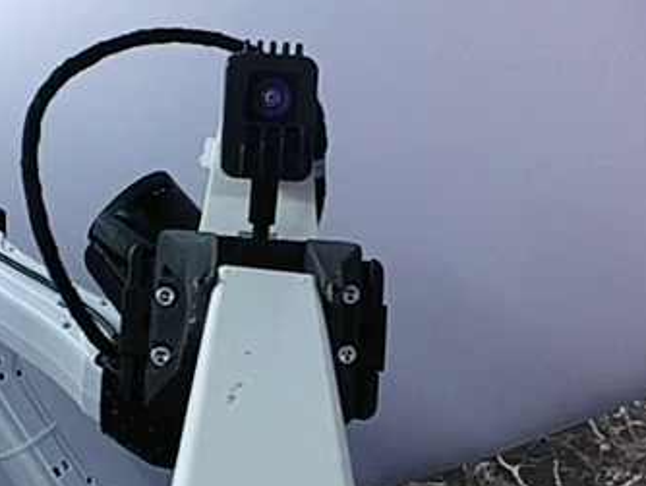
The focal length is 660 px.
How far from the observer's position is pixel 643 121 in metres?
0.71

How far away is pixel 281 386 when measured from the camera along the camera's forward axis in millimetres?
120

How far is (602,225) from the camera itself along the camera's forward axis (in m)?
0.73

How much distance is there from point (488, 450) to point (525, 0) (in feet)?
1.69

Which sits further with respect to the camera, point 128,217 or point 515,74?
point 515,74

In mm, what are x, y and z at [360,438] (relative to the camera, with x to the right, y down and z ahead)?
(46, 224, 743)

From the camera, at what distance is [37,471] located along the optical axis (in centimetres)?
47.8

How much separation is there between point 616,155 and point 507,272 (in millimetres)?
188

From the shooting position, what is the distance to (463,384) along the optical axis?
743 millimetres

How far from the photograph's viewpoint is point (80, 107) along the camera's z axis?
644 mm

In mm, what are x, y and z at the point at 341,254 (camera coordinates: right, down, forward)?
(6, 4, 229)

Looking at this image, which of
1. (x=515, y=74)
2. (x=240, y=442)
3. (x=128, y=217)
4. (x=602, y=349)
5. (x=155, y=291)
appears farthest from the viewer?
(x=602, y=349)

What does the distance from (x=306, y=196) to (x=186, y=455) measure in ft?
0.58

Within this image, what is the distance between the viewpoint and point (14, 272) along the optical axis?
415 mm

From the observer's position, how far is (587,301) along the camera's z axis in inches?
29.22

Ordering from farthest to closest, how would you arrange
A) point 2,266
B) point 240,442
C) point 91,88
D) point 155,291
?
point 91,88, point 2,266, point 155,291, point 240,442

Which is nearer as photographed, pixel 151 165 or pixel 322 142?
pixel 322 142

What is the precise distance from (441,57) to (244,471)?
0.64 metres

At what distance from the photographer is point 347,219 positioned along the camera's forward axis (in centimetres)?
69.7

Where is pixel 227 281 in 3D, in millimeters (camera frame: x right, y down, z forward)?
(-25, 10, 170)

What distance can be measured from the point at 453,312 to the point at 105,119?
42.7cm

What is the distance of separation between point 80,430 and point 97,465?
0.165ft

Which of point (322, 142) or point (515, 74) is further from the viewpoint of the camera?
point (515, 74)
